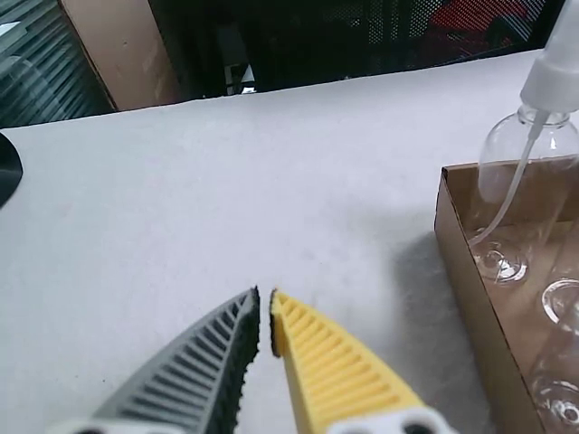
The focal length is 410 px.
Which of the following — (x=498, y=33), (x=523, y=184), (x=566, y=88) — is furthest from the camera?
(x=498, y=33)

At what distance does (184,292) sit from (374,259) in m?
0.128

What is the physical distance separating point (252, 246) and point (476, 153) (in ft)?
0.632

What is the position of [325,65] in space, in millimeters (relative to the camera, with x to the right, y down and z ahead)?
(54, -231, 615)

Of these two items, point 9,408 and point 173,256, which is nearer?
point 9,408

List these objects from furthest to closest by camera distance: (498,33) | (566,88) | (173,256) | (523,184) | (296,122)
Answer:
(498,33) → (296,122) → (173,256) → (523,184) → (566,88)

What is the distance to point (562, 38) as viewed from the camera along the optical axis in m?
0.151

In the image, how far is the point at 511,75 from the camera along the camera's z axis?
0.399 m

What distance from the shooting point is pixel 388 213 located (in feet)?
0.966

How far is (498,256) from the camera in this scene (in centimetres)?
24.9

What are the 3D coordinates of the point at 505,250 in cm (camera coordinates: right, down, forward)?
(12.9, 1.8, 24.5)

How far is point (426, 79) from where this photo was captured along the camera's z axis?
1.381 feet

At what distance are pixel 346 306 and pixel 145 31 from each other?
1.131m

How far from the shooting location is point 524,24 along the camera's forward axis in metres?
0.574

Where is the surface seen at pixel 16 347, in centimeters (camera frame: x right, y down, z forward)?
(-17.3, 8.2, 25.9)

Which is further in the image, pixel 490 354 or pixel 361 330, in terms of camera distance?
pixel 361 330

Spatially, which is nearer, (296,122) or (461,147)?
(461,147)

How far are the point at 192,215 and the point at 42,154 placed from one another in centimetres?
21.9

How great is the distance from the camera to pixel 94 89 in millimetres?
1071

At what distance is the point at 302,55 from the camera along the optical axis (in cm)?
60.7

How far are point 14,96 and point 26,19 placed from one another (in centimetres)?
17.7

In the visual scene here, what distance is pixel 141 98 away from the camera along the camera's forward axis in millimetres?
1077

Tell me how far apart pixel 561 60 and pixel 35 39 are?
1086mm
